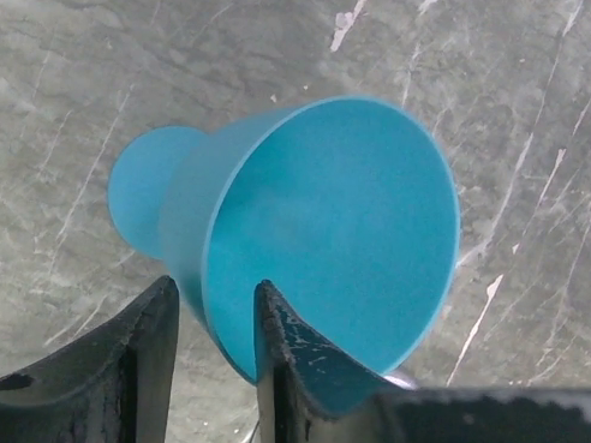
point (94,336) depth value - 0.096m
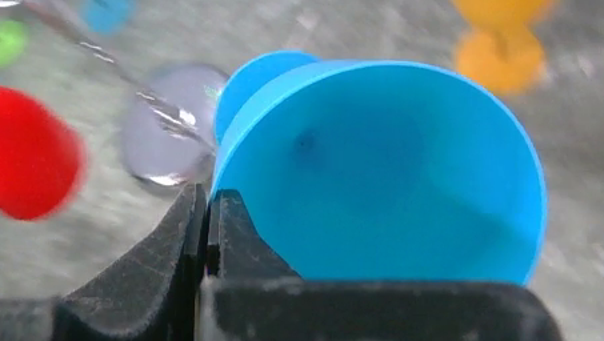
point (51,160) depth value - 0.374m
